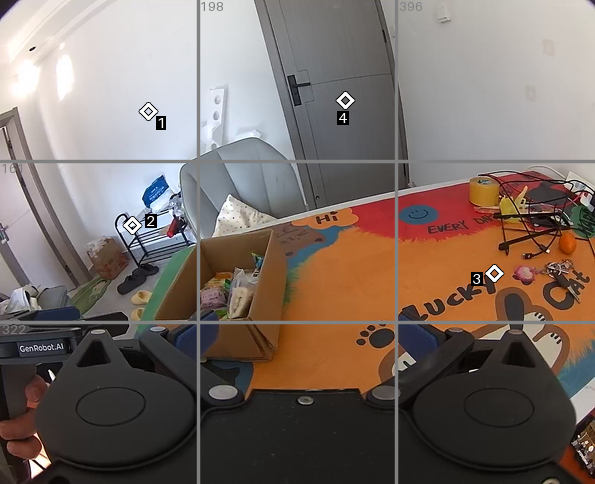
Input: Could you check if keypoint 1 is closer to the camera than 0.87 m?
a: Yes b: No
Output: b
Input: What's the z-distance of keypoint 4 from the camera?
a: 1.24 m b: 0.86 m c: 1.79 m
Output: c
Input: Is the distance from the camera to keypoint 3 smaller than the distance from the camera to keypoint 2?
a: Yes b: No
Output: a
